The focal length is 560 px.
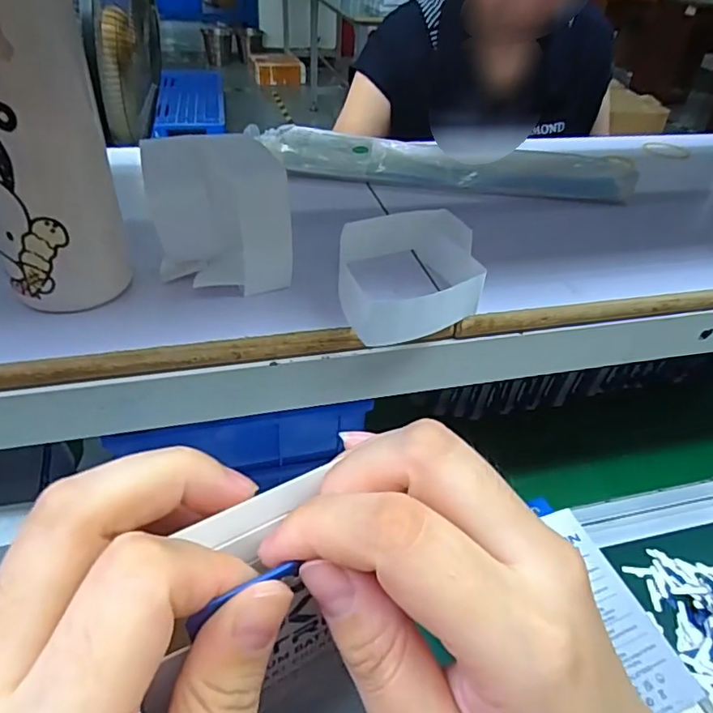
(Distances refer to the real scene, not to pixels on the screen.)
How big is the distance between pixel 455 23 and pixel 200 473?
92.6cm

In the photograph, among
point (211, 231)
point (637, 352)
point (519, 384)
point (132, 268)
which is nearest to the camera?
point (211, 231)

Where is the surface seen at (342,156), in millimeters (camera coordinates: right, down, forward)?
(-12, -172, 480)

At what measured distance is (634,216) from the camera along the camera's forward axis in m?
0.654

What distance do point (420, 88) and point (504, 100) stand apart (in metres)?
0.140

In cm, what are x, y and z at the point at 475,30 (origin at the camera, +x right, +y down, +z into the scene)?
(18.4, -50.5, 86.0)

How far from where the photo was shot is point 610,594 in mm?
375

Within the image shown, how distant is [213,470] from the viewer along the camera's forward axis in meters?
0.137

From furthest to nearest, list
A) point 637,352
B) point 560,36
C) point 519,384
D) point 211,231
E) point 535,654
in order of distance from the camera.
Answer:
point 560,36, point 519,384, point 637,352, point 211,231, point 535,654

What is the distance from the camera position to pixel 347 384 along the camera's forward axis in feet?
1.125

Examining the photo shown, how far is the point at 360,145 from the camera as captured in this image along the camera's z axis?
495mm

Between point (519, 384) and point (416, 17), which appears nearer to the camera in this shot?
point (519, 384)

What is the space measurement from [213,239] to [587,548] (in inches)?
12.97

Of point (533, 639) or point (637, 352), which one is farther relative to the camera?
point (637, 352)

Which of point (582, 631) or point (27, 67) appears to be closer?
point (582, 631)

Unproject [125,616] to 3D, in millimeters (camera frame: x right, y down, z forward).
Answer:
(-44, 50, 107)

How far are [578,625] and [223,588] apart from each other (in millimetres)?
82

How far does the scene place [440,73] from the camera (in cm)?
90.5

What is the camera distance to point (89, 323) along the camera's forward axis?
1.047 feet

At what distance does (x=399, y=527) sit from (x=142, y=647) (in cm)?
5.6

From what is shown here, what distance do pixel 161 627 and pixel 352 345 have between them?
21.2cm

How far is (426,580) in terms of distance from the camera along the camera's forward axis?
118mm

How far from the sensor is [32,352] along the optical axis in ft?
0.980
